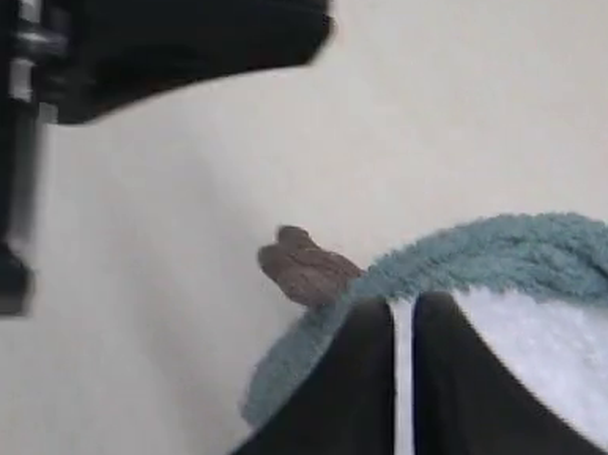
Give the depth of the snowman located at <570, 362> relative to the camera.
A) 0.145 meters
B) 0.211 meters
B)
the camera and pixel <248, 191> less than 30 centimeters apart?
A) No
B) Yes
A)
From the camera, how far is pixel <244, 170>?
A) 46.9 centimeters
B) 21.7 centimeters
A)
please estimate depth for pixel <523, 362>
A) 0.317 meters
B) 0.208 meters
B)
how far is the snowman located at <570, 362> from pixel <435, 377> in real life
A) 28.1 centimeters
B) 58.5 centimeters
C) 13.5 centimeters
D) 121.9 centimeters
C)
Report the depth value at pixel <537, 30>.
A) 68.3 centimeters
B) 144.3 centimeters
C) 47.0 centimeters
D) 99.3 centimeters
C)
